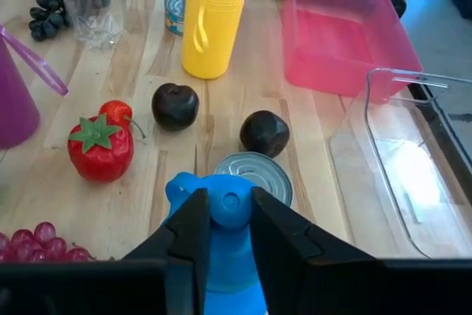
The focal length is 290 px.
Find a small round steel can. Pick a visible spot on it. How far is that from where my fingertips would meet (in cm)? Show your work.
Where the fingertips would meet: at (235, 204), depth ≈ 10.9 cm
Small round steel can: at (250, 165), depth ≈ 31.4 cm
Forward = object depth - fingertip depth = 31.4 - 10.9 = 20.5 cm
Right of the fingertips ≈ 3.6 cm
Down from the fingertips ≈ -0.7 cm
Total distance = sqrt(forward^2 + right^2 + down^2) = sqrt(20.5^2 + 3.6^2 + (-0.7)^2) = 20.8 cm
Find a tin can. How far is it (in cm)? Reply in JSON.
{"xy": [172, 20], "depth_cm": 46.4}
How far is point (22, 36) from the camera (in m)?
0.42
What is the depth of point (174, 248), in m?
0.06
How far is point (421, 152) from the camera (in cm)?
40.4
